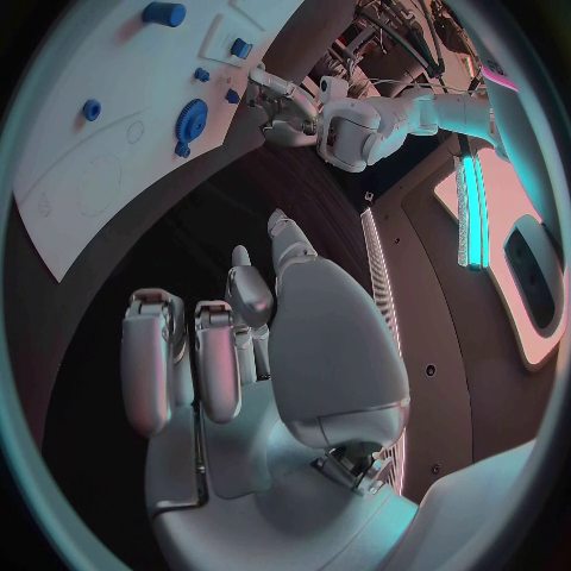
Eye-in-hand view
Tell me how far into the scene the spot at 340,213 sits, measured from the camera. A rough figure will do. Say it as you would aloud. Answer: one hundred eighty-four centimetres
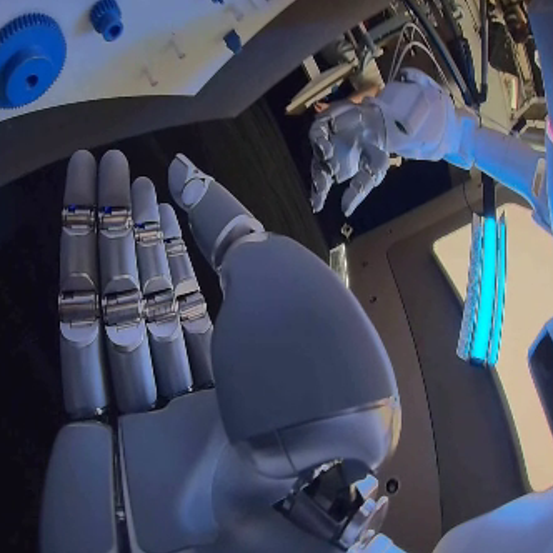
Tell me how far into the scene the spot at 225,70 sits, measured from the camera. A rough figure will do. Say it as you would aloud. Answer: thirty-three centimetres
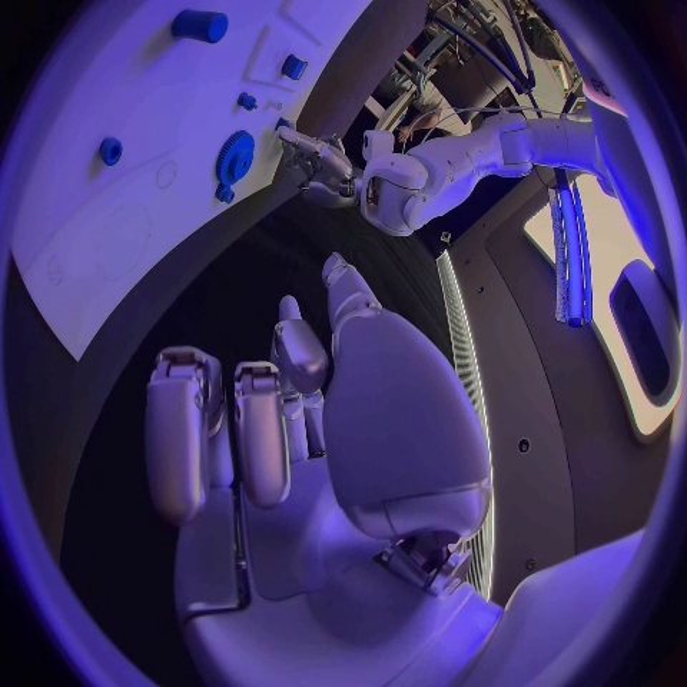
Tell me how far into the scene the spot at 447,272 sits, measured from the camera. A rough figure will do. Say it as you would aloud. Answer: two hundred twenty-eight centimetres
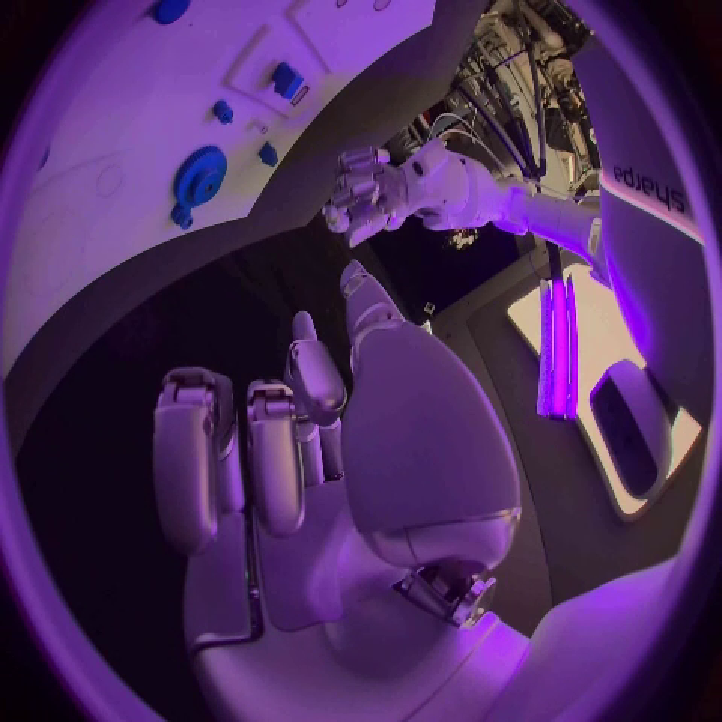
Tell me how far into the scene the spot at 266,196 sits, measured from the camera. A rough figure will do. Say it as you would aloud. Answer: thirty-one centimetres
